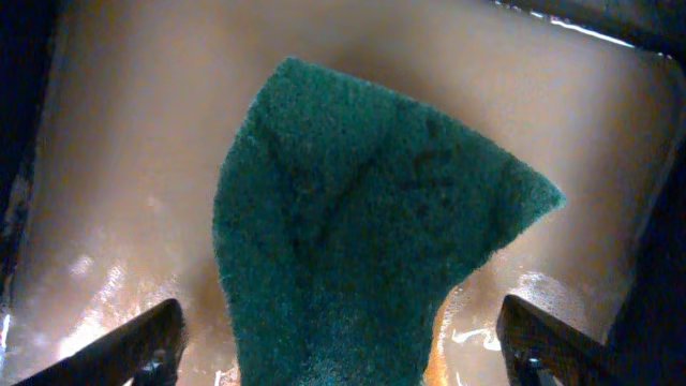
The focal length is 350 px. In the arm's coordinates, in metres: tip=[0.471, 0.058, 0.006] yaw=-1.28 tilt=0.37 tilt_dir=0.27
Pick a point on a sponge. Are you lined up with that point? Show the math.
Sponge: at (372, 198)
Spot straight below the gripper: (340, 317)
Error right in the image ~ 0.008 m
Error up in the image ~ 0.033 m
Image right, in the arm's axes = (cos(yaw), sin(yaw)) = (cos(-1.28), sin(-1.28)) = (0.287, -0.958)
Image up, in the arm's axes = (-sin(yaw), cos(yaw)) = (0.958, 0.287)
Move = error right * image right + error up * image up = 0.008 * (0.287, -0.958) + 0.033 * (0.958, 0.287) = (0.034, 0.002) m
Target = tip + move = (0.471, 0.058) + (0.034, 0.002) = (0.505, 0.060) m
Length of the move = sqrt(0.034**2 + 0.002**2) = 0.034 m
Lined up (within 0.02 m)? 0.034 >= 0.02, so no
